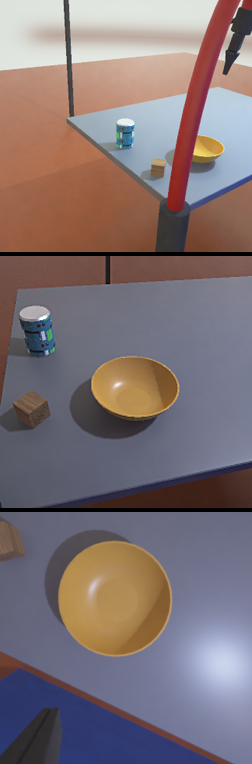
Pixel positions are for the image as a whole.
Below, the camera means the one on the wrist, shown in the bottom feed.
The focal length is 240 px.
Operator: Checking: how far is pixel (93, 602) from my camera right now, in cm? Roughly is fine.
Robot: 44 cm
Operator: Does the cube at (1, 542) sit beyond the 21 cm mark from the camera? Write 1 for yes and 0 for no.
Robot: 1
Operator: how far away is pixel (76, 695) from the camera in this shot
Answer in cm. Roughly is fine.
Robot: 112 cm
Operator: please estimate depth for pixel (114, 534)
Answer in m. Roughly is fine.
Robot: 0.42 m
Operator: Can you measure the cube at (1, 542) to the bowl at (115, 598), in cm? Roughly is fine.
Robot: 20 cm
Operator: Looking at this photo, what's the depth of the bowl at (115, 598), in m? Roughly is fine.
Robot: 0.43 m
